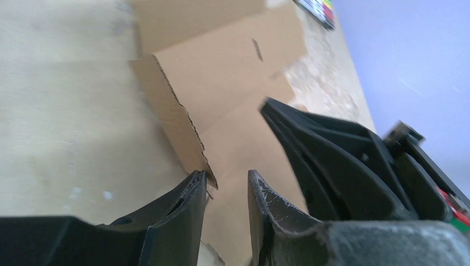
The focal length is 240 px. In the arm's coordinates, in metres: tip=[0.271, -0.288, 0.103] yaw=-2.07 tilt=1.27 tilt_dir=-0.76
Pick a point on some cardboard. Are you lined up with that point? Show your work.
Cardboard: pixel (194, 90)
Spot straight below the gripper: (163, 188)
Gap right in the image: about 0.020 m
Gap up in the image: about 0.105 m
Image right, in the arm's axes = (cos(yaw), sin(yaw)) = (cos(-2.07), sin(-2.07)) = (-0.479, -0.878)
Image up, in the arm's axes = (-sin(yaw), cos(yaw)) = (0.878, -0.479)
Move = gap right * image right + gap up * image up = 0.020 * (-0.479, -0.878) + 0.105 * (0.878, -0.479) = (0.083, -0.068) m
New position = tip + move = (0.271, -0.288) + (0.083, -0.068) = (0.354, -0.356) m
Distance to move = sqrt(0.083^2 + (-0.068)^2) = 0.107 m
Lined up (within 0.02 m)? 0.107 >= 0.02, so no
